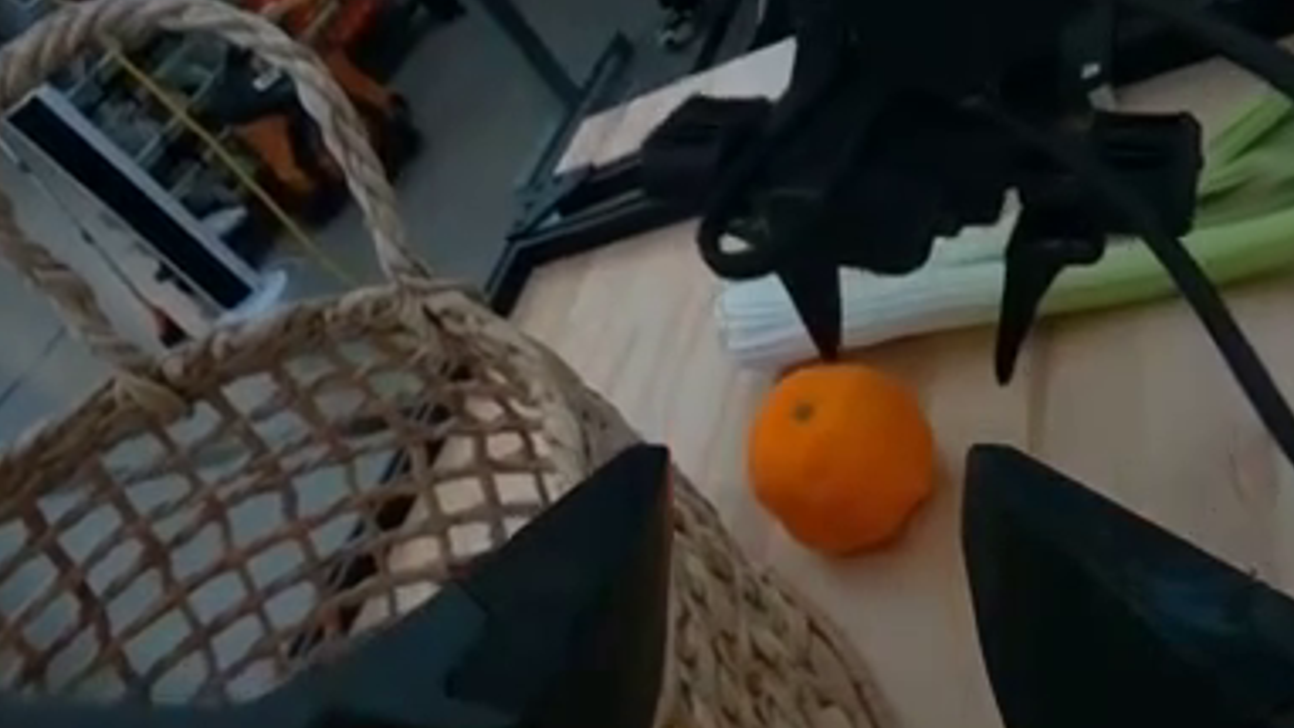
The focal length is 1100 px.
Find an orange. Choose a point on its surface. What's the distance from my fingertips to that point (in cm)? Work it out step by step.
Where the fingertips would meet: at (837, 506), depth: about 11.0 cm
Orange: at (845, 462), depth: about 42.1 cm
Forward = object depth - fingertip depth = 42.1 - 11.0 = 31.1 cm
Right of the fingertips: about 3.2 cm
Down from the fingertips: about 3.8 cm
Total distance = sqrt(forward^2 + right^2 + down^2) = sqrt(31.1^2 + 3.2^2 + 3.8^2) = 31.5 cm
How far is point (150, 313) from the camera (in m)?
3.755
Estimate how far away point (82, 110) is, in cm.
355.4
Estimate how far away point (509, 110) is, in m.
3.562
